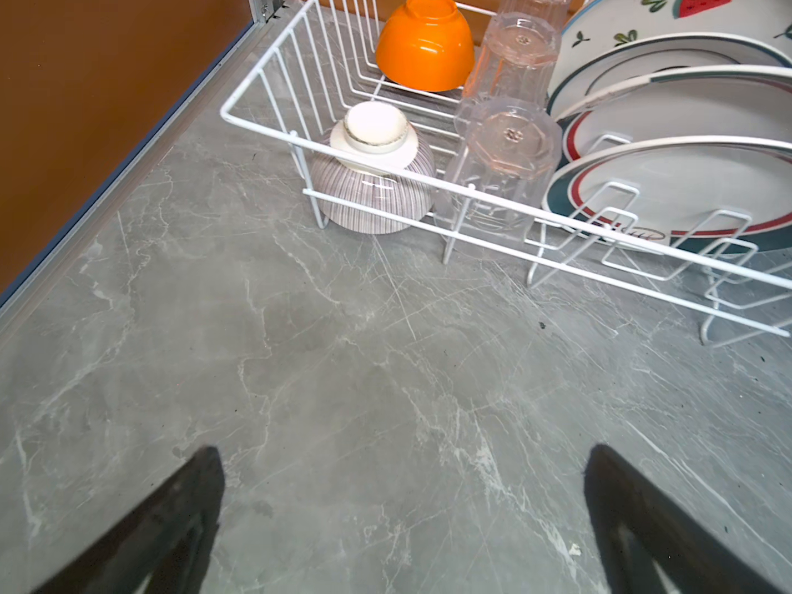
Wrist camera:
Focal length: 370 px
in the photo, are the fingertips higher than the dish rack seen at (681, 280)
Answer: No.
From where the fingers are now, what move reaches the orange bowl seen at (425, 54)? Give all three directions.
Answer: It's 2.3 cm to the right, 8.8 cm up and 34.1 cm forward.
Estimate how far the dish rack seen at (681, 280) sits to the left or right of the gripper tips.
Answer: Best guess: 25.7 cm to the right.
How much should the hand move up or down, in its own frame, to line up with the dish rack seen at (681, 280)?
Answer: The TCP, moving up or down in the gripper frame to center on the dish rack seen at (681, 280), needs to go 8.6 cm down.
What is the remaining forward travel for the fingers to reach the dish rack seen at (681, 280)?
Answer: About 23.2 cm along the axis.
